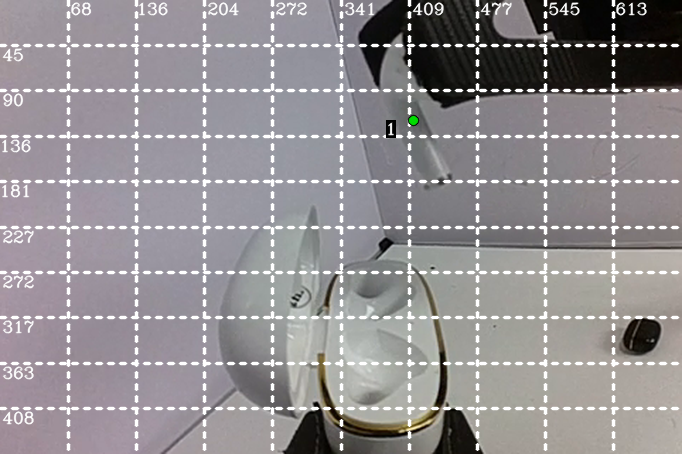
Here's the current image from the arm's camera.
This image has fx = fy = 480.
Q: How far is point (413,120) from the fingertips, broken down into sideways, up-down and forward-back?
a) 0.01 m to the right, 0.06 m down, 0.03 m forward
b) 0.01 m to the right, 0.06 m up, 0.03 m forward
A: b) 0.01 m to the right, 0.06 m up, 0.03 m forward
